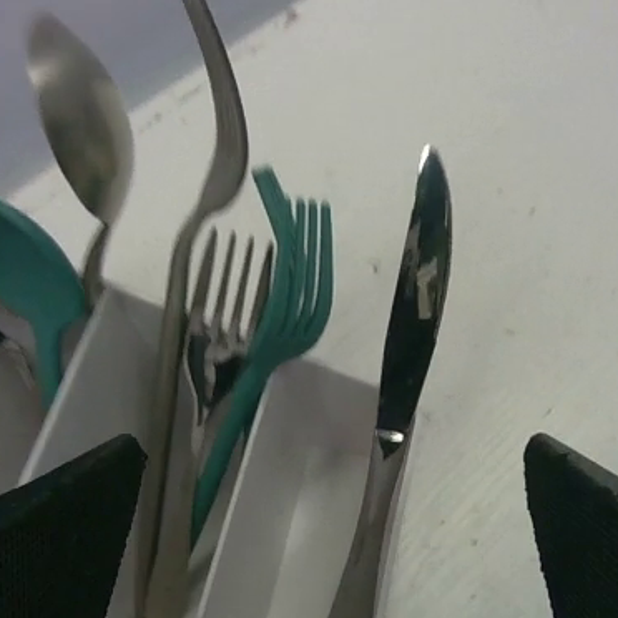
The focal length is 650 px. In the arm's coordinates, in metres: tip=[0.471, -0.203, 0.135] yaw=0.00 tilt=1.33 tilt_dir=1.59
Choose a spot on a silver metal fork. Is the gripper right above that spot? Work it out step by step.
Silver metal fork: pixel (220, 343)
Going straight down, the gripper lands at: (351, 560)
Gap right in the image: about -0.036 m
Gap up in the image: about 0.052 m
Image right, in the arm's axes = (cos(yaw), sin(yaw)) = (cos(0.00), sin(0.00)) = (1.000, 0.000)
Image up, in the arm's axes = (-sin(yaw), cos(yaw)) = (0.000, 1.000)
Move = gap right * image right + gap up * image up = -0.036 * (1.000, 0.000) + 0.052 * (0.000, 1.000) = (-0.036, 0.052) m
Goal = tip + move = (0.471, -0.203) + (-0.036, 0.052) = (0.435, -0.151) m
Length of the move = sqrt((-0.036)^2 + 0.052^2) = 0.063 m
Lined up (within 0.02 m)? 0.063 >= 0.02, so no
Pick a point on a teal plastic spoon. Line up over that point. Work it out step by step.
Teal plastic spoon: pixel (9, 253)
Going straight down, the gripper lands at: (351, 560)
Gap right in the image: about -0.082 m
Gap up in the image: about 0.057 m
Image right, in the arm's axes = (cos(yaw), sin(yaw)) = (cos(0.00), sin(0.00)) = (1.000, 0.000)
Image up, in the arm's axes = (-sin(yaw), cos(yaw)) = (0.000, 1.000)
Move = gap right * image right + gap up * image up = -0.082 * (1.000, 0.000) + 0.057 * (0.000, 1.000) = (-0.082, 0.057) m
Goal = tip + move = (0.471, -0.203) + (-0.082, 0.057) = (0.389, -0.146) m
Length of the move = sqrt((-0.082)^2 + 0.057^2) = 0.100 m
Lined up to begin with (within 0.02 m)? 0.100 >= 0.02, so no
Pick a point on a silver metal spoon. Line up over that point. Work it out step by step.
Silver metal spoon: pixel (78, 98)
Going straight down, the gripper lands at: (351, 560)
Gap right in the image: about -0.061 m
Gap up in the image: about 0.088 m
Image right, in the arm's axes = (cos(yaw), sin(yaw)) = (cos(0.00), sin(0.00)) = (1.000, 0.000)
Image up, in the arm's axes = (-sin(yaw), cos(yaw)) = (0.000, 1.000)
Move = gap right * image right + gap up * image up = -0.061 * (1.000, 0.000) + 0.088 * (0.000, 1.000) = (-0.061, 0.088) m
Goal = tip + move = (0.471, -0.203) + (-0.061, 0.088) = (0.410, -0.115) m
Length of the move = sqrt((-0.061)^2 + 0.088^2) = 0.107 m
Lined up to begin with (within 0.02 m)? 0.107 >= 0.02, so no
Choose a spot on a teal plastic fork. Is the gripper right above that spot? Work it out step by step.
Teal plastic fork: pixel (296, 314)
Going straight down, the gripper lands at: (351, 560)
Gap right in the image: about -0.011 m
Gap up in the image: about 0.051 m
Image right, in the arm's axes = (cos(yaw), sin(yaw)) = (cos(0.00), sin(0.00)) = (1.000, 0.000)
Image up, in the arm's axes = (-sin(yaw), cos(yaw)) = (0.000, 1.000)
Move = gap right * image right + gap up * image up = -0.011 * (1.000, 0.000) + 0.051 * (0.000, 1.000) = (-0.011, 0.051) m
Goal = tip + move = (0.471, -0.203) + (-0.011, 0.051) = (0.460, -0.152) m
Length of the move = sqrt((-0.011)^2 + 0.051^2) = 0.052 m
Lined up (within 0.02 m)? 0.052 >= 0.02, so no
